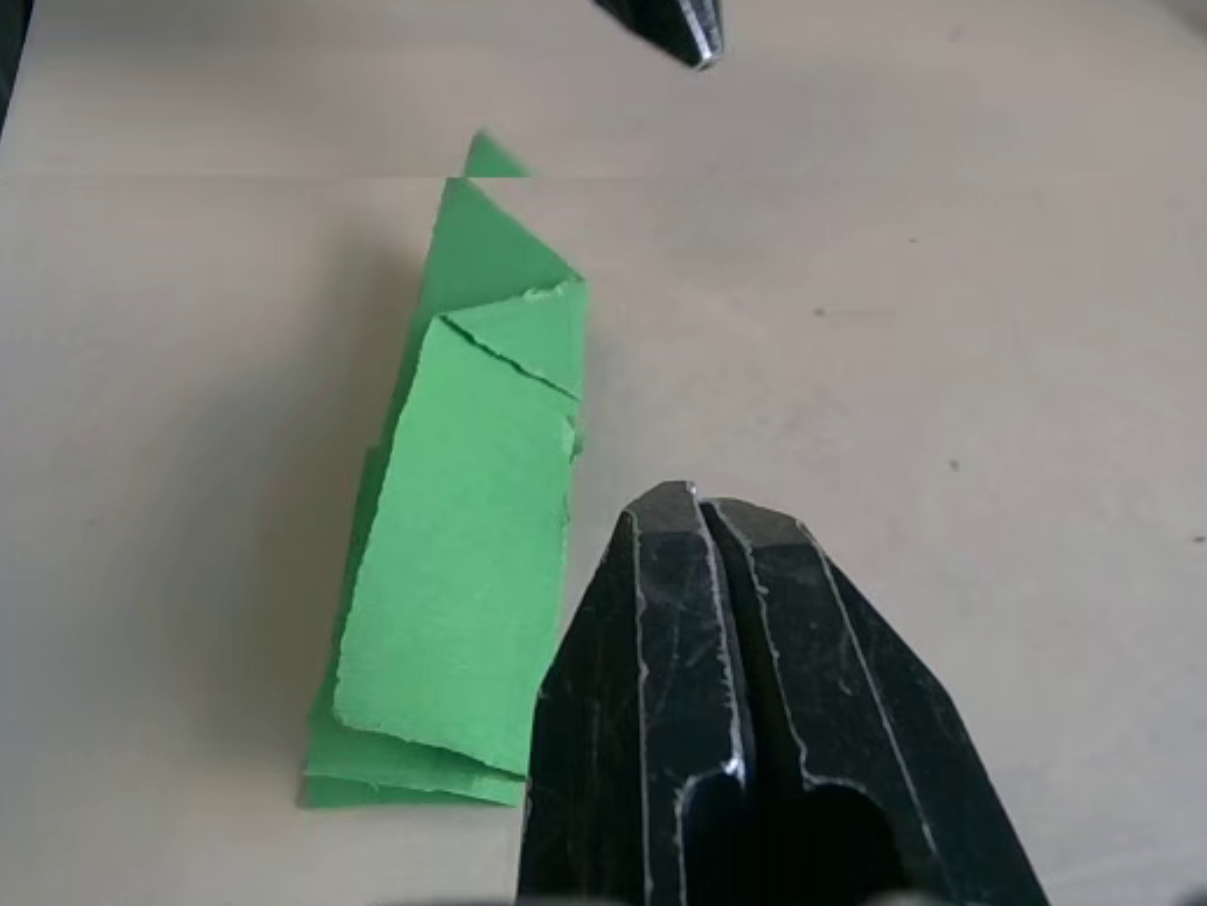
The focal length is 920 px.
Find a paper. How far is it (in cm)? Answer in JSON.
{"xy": [447, 631], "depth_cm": 14.3}
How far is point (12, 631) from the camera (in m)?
0.158
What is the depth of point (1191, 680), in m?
0.170
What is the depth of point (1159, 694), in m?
0.168
